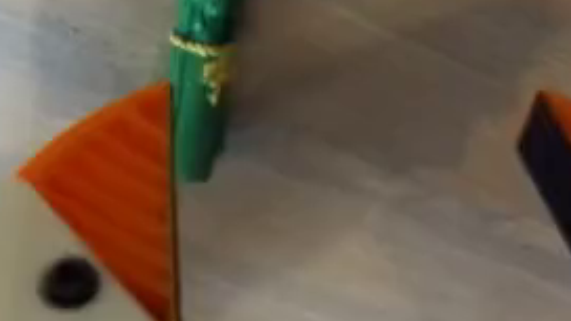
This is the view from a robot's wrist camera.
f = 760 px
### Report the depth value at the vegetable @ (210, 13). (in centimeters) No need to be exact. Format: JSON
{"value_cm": 25}

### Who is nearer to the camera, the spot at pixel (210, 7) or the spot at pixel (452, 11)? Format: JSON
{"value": "spot at pixel (210, 7)"}

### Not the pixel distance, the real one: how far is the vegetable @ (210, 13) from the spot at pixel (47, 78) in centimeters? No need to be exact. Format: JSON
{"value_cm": 7}

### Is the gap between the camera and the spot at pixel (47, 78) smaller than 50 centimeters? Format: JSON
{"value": true}

